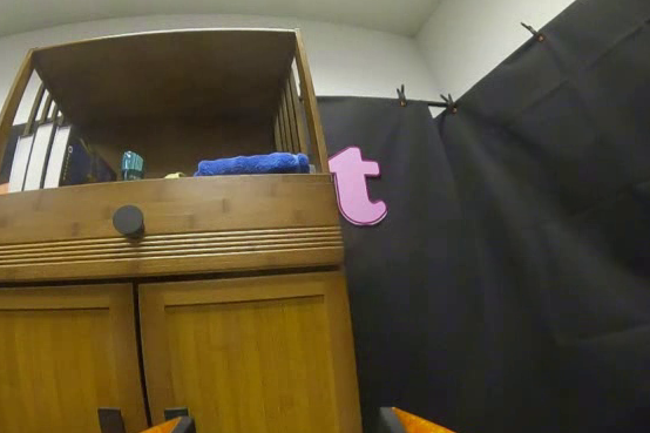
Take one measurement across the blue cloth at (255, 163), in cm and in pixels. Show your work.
Real span ≈ 17.8 cm
Edges: (197, 165), (307, 162)
Span in pixels = √((307 - 197)² + (165 - 162)²) = 110 px
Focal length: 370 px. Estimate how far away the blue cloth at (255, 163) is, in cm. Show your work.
Distance = focal length × real span / span in pixels = 370 × 17.8 / 110 = 59.9 cm
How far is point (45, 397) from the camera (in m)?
0.425
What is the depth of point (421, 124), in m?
1.374
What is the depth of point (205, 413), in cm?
45.1
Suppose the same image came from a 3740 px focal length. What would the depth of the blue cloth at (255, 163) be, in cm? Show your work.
Distance = focal length × real span / span in pixels = 3740 × 17.8 / 110 = 605.2 cm
